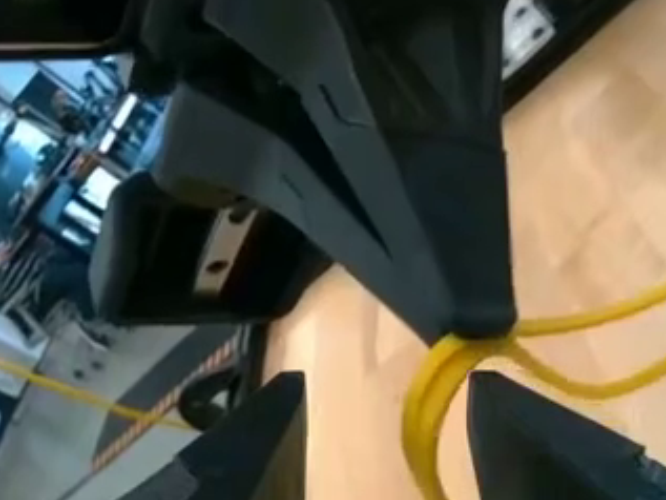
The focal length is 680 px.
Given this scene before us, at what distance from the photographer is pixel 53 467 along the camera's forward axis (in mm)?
4075

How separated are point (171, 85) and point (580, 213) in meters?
0.269

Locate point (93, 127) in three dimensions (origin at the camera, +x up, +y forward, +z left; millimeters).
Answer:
(818, 4606, 1605)

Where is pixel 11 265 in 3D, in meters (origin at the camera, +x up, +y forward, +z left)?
(-0.104, 4.330, 2.048)

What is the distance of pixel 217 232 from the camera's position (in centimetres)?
18.5

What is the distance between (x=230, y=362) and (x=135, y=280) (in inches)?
14.86

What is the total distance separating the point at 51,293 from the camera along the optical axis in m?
4.467

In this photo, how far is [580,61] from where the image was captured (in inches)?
17.88

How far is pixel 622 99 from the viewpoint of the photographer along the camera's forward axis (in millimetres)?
394

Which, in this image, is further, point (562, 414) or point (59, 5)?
point (59, 5)

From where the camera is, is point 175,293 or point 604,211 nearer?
point 175,293

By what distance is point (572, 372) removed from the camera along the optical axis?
30.2cm

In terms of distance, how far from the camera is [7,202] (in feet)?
14.050

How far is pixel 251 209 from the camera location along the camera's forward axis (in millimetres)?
182

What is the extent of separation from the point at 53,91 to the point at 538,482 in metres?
5.019

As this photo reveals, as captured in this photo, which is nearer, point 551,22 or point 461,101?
point 461,101

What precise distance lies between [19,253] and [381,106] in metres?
4.646

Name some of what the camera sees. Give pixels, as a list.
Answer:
- thin yellow rubber band (583,353)
